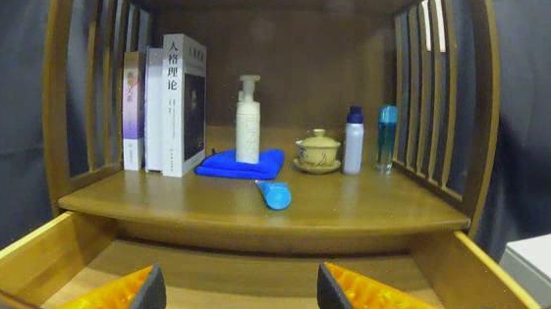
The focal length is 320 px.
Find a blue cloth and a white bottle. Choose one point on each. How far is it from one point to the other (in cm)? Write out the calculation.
Blue cloth: pixel (217, 165), depth ~ 55.0 cm
White bottle: pixel (248, 106), depth ~ 57.2 cm
Difference in the image plane ~ 13.0 cm
Depth difference = 57.2 - 55.0 = 2.2 cm
Straight-line distance = sqrt(difference in the image plane**2 + depth difference**2) = sqrt(13.0**2 + 2.2**2) = 13.2 cm
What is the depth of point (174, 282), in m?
0.393
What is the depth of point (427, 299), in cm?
30.4
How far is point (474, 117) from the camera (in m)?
0.310
